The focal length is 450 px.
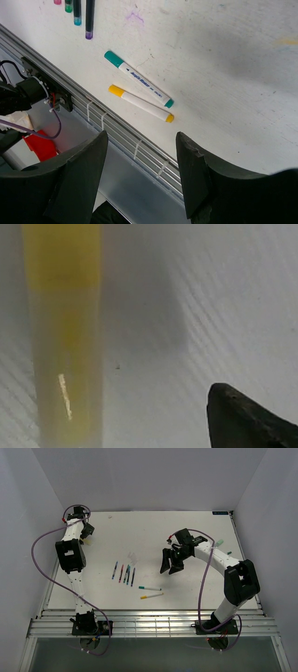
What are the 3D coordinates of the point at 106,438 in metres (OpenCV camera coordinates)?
(-0.017, 0.041, 0.179)

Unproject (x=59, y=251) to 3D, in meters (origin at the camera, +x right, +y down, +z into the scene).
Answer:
(-0.028, -0.026, 0.140)

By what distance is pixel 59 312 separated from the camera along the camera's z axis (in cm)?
15.0

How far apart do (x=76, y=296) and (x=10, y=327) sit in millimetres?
27

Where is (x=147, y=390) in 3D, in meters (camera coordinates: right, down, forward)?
(-0.001, 0.021, 0.174)

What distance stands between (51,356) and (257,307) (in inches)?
3.02

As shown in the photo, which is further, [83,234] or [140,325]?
[140,325]

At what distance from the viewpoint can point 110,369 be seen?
16.7cm

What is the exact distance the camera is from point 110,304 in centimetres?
15.7

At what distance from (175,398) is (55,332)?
0.055 m

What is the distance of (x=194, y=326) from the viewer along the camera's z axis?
6.56 inches

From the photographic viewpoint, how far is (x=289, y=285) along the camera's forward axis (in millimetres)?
167

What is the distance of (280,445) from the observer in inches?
3.65

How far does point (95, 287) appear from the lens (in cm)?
15.0

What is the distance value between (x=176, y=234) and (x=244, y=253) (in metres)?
0.025

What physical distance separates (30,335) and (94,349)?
0.077 ft

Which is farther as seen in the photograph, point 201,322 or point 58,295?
point 201,322

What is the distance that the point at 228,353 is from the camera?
17.4 cm

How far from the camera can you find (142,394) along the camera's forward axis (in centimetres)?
17.4

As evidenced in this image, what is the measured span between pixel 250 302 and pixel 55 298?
0.231ft
